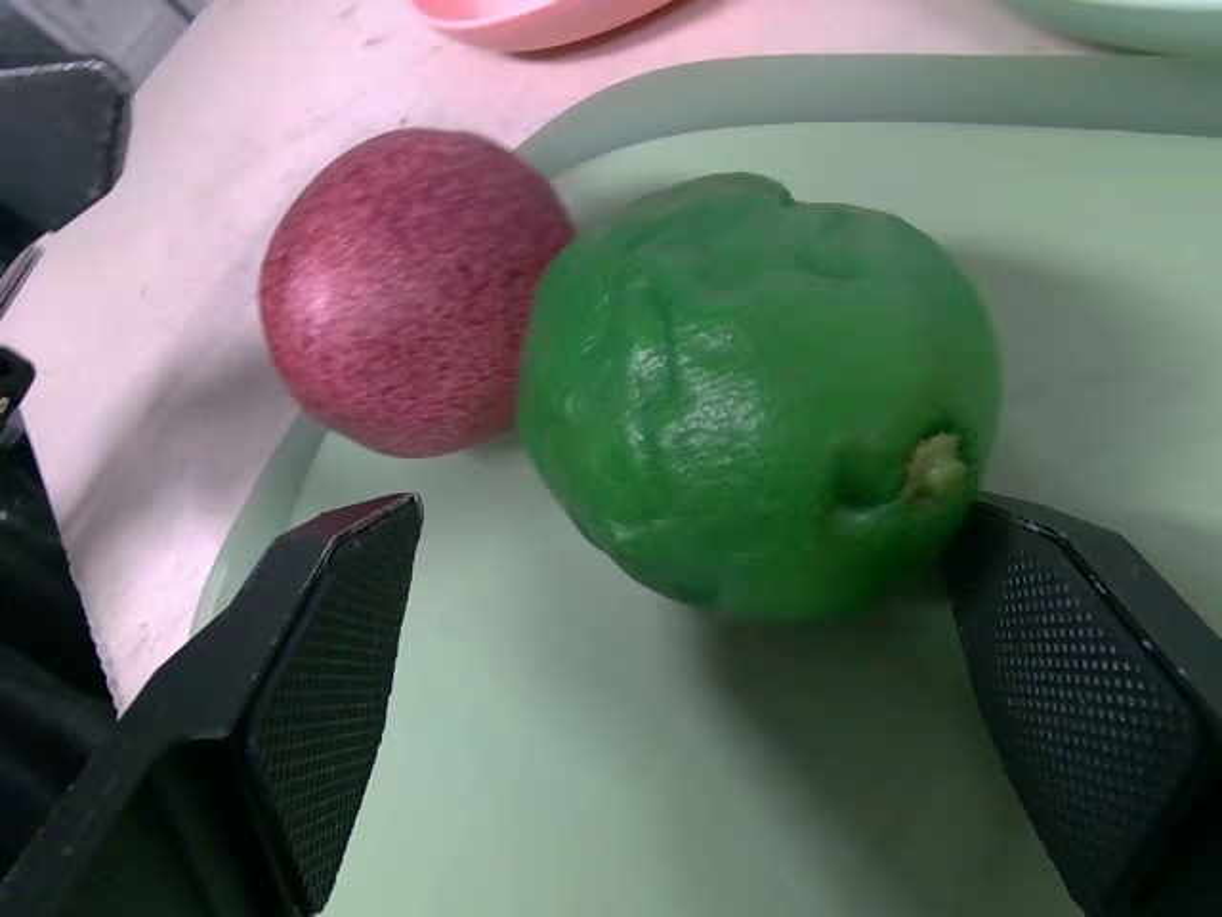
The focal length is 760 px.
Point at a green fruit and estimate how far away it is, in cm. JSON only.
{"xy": [760, 392], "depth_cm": 7.5}
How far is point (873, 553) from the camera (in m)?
0.08
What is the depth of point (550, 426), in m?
0.09
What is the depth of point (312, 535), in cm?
7.8
